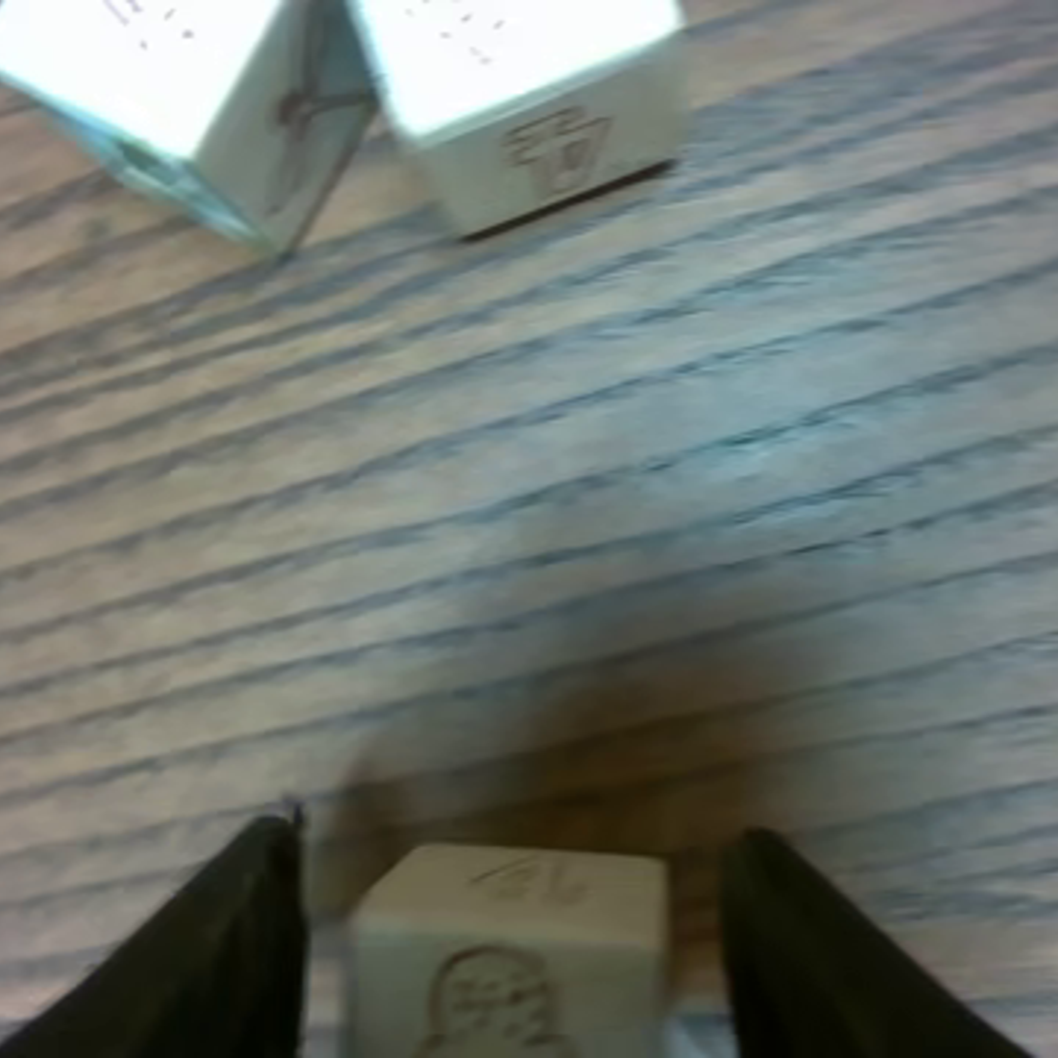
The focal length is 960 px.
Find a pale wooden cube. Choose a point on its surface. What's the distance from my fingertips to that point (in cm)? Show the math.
Where the fingertips would meet: at (535, 875), depth ≈ 9.5 cm
Pale wooden cube: at (509, 938), depth ≈ 8.0 cm
Forward = object depth − fingertip depth = 8.0 − 9.5 = -1.5 cm
Right of the fingertips ≈ -0.2 cm
Down from the fingertips ≈ 0.0 cm
Straight-line distance = √(forward² + right² + down²) = √((-1.5)² + (-0.2)² + 0.0²) = 1.5 cm
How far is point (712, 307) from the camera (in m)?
0.122
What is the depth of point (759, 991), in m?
0.081
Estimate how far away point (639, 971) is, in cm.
7.9
